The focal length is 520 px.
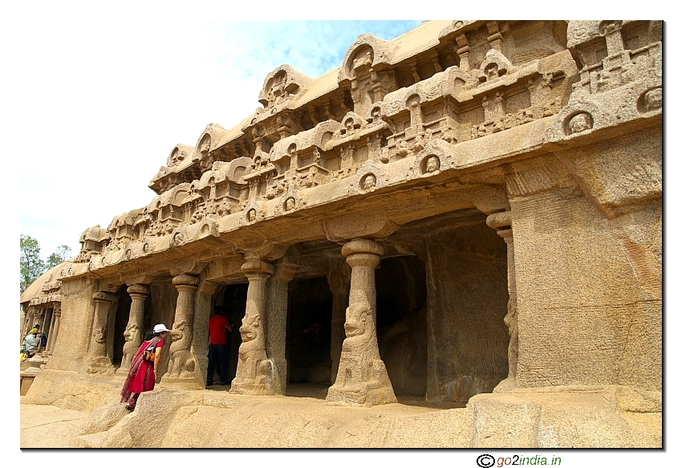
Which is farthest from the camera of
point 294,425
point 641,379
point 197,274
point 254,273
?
point 197,274

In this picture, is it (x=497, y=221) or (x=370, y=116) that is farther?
(x=370, y=116)

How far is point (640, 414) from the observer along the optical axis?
355 centimetres

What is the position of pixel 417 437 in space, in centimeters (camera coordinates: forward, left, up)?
(388, -57, -152)

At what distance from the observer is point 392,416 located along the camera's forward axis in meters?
4.32

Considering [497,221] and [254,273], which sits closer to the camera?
[497,221]

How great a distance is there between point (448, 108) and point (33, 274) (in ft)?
94.1

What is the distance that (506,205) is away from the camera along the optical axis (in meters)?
4.92

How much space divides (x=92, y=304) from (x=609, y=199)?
10.1 meters

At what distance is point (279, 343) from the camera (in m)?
7.38

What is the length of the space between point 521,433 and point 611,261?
155 cm

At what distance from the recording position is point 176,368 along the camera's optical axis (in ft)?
26.9

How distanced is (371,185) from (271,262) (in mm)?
2639

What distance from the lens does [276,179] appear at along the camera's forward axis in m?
7.15

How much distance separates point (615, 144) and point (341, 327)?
5.56 meters

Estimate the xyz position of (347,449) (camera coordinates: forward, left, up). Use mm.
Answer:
(4172, -48, -1726)

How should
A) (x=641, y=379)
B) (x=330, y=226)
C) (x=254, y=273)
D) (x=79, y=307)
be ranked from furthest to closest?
(x=79, y=307) > (x=254, y=273) > (x=330, y=226) > (x=641, y=379)

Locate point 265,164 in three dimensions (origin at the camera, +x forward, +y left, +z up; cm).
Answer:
(762, 110, 102)

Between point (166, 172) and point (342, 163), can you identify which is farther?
point (166, 172)

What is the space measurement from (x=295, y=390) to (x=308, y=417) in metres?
3.94

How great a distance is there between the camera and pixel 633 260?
153 inches

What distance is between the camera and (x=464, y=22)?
250 inches

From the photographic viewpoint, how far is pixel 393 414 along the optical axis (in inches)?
175
